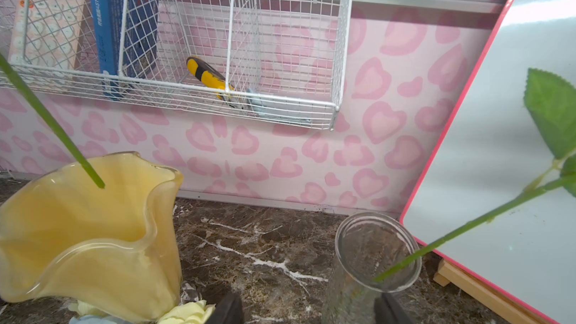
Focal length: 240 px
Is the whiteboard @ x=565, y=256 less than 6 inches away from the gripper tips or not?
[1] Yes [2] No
[2] No

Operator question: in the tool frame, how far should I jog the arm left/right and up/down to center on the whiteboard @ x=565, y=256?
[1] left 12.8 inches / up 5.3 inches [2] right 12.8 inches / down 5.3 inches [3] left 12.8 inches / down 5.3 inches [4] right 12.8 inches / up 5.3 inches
[2] right 12.8 inches / down 5.3 inches

